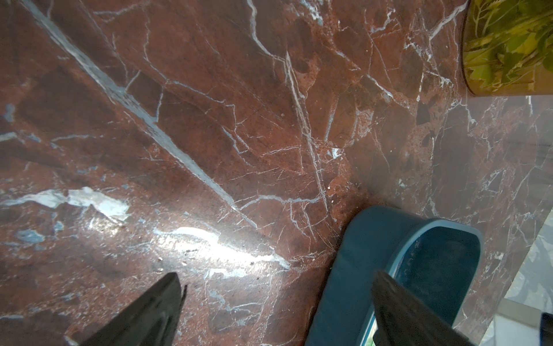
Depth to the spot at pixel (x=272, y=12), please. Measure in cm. Somewhere near 13.6 cm.
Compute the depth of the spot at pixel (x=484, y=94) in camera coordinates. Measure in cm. 24.7 cm from the camera.
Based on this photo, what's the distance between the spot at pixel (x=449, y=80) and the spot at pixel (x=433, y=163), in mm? Roughly 95 mm in a straight line.
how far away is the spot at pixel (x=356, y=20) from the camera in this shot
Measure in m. It's about 0.163 m away.
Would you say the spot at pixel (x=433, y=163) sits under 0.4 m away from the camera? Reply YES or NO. YES
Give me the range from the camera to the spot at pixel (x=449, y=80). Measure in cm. The depth is 22.9 cm.
